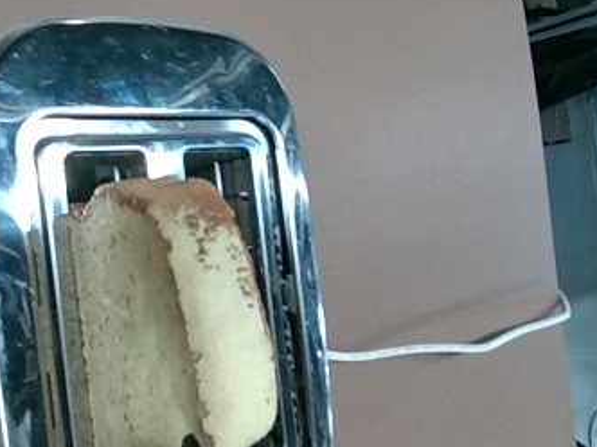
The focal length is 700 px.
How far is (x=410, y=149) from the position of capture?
2.086ft

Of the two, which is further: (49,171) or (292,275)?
(292,275)

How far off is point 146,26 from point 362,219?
0.340 meters

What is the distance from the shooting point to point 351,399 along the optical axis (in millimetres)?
568

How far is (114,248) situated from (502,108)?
2.032ft

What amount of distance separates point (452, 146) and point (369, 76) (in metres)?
0.119

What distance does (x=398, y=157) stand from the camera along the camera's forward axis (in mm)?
625

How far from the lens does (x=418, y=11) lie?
656mm

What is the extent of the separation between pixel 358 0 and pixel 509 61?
21.8 centimetres

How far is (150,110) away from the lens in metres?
0.279

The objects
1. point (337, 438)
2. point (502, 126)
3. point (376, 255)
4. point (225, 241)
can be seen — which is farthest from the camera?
point (502, 126)

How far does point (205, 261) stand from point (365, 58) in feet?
1.610

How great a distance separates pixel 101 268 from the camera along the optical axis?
184 millimetres

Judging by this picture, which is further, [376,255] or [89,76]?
[376,255]

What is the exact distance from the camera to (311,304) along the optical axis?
12.95 inches

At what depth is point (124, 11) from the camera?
46.8 centimetres

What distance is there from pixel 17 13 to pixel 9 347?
261 millimetres

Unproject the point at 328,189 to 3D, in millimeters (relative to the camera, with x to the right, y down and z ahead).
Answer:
(24, -28, 570)

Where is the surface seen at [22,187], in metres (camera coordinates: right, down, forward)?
(-0.100, -0.013, 0.248)

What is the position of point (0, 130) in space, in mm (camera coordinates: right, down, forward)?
(-107, -33, 244)

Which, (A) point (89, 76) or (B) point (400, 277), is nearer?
(A) point (89, 76)

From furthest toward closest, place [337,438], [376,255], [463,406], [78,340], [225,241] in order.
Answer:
[463,406]
[376,255]
[337,438]
[78,340]
[225,241]

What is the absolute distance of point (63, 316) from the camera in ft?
0.819
